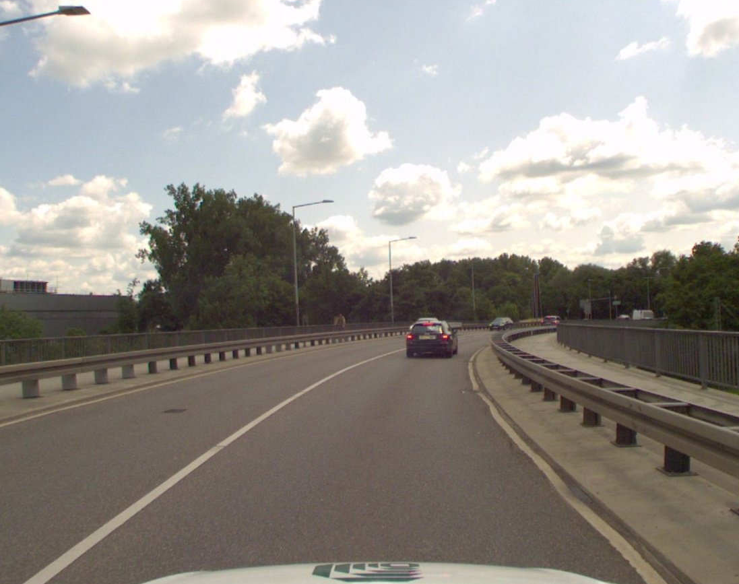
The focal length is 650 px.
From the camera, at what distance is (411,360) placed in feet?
76.9

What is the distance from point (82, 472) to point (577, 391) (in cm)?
575

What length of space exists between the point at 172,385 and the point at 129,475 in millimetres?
8774

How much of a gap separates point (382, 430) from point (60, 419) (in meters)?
5.09

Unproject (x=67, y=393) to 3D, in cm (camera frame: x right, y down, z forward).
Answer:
(-585, 195, 1250)

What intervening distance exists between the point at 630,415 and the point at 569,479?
836 mm

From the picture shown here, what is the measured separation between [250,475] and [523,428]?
13.3 feet

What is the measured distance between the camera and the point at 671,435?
5158 mm

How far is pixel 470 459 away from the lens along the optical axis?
7.13 metres

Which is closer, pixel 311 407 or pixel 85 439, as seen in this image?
pixel 85 439

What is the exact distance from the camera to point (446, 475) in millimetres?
6361

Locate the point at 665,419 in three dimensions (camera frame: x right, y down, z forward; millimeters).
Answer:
(2332, 993, 5168)

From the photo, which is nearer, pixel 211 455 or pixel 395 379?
pixel 211 455

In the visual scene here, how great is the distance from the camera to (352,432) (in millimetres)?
8687

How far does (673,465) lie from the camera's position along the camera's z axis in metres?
5.72

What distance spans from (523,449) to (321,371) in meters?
11.5

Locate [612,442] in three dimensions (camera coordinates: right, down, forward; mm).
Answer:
(2686, 1659, 7244)

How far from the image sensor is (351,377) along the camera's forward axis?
656 inches

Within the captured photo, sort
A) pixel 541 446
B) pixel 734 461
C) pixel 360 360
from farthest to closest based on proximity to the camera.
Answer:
pixel 360 360 → pixel 541 446 → pixel 734 461

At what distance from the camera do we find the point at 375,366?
2064cm

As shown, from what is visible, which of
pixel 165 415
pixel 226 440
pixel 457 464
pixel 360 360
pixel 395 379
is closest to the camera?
pixel 457 464

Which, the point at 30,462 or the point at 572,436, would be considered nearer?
the point at 30,462

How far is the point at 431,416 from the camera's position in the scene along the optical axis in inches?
406
